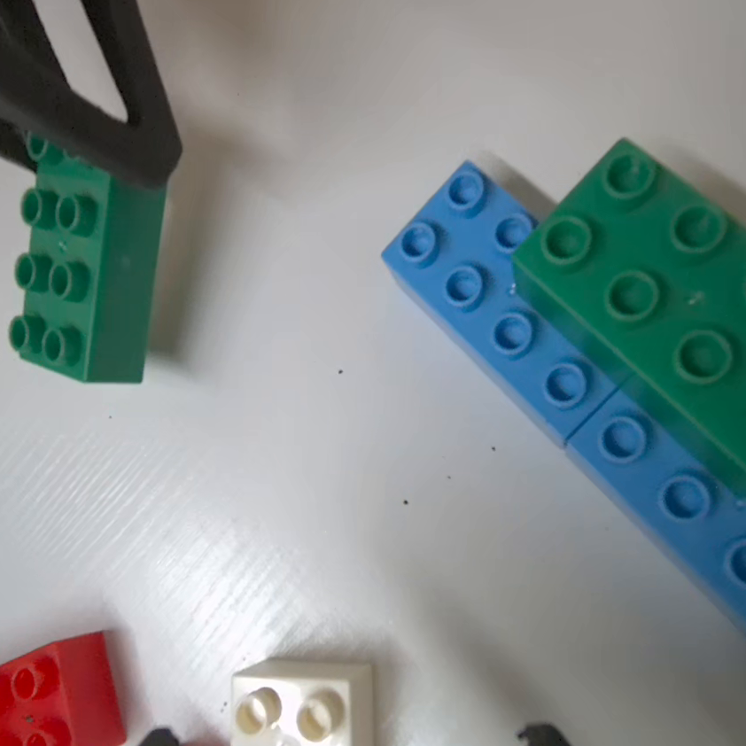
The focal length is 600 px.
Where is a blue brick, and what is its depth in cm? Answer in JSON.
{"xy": [449, 255], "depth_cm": 14.6}
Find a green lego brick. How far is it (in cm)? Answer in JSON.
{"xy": [721, 337], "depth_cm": 11.1}
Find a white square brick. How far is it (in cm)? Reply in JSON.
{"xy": [302, 742], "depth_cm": 14.2}
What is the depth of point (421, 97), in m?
0.174
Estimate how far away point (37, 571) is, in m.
0.189
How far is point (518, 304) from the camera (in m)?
0.140
